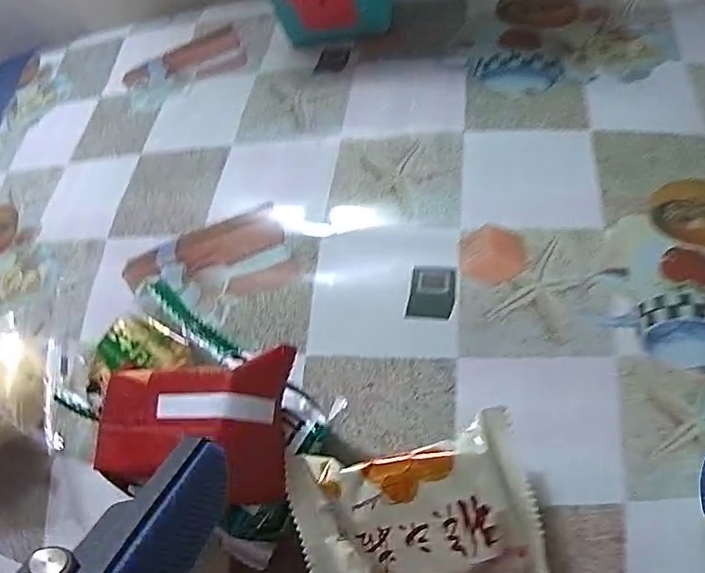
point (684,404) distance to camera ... 199 mm.
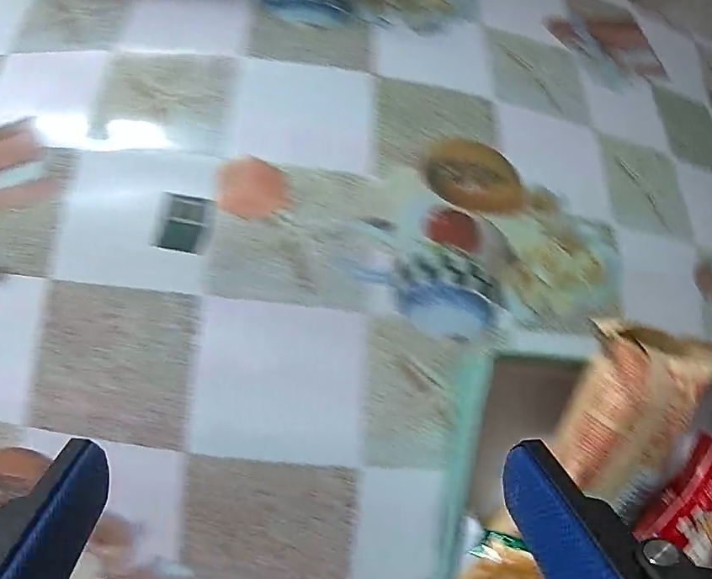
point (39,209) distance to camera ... 190 mm.
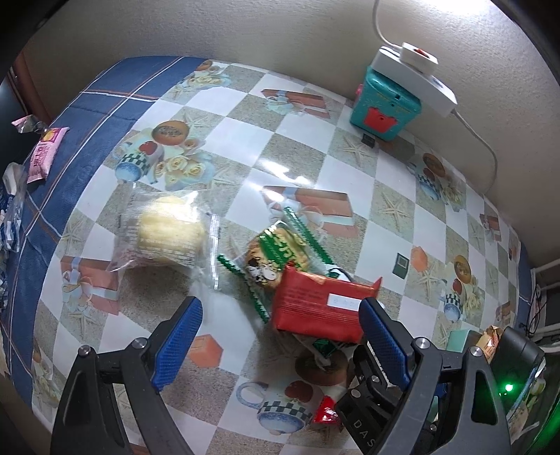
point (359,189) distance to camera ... 224 mm.
